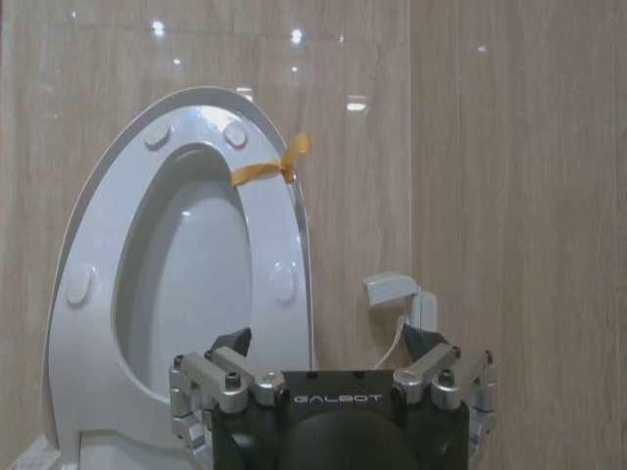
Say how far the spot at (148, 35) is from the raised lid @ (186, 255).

54.8 cm

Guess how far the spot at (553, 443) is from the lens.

40.8 cm

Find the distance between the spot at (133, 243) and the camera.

49.0 cm

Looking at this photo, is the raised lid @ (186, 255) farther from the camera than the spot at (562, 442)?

Yep

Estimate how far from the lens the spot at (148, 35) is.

82.2 cm

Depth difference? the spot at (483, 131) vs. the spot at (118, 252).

10.2 cm

